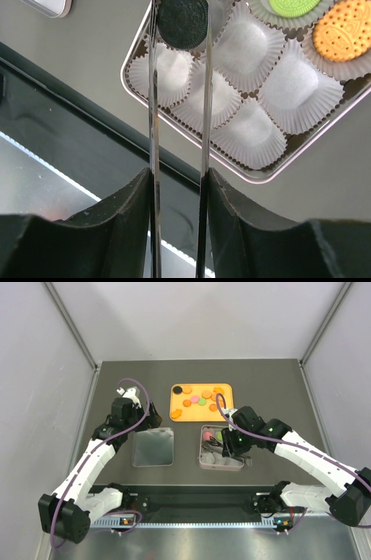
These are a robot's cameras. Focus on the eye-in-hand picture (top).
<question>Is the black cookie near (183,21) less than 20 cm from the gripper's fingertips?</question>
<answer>Yes.</answer>
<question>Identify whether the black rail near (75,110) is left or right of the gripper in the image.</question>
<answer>Left.</answer>
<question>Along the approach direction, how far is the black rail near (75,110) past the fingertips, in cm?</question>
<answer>~17.0 cm.</answer>
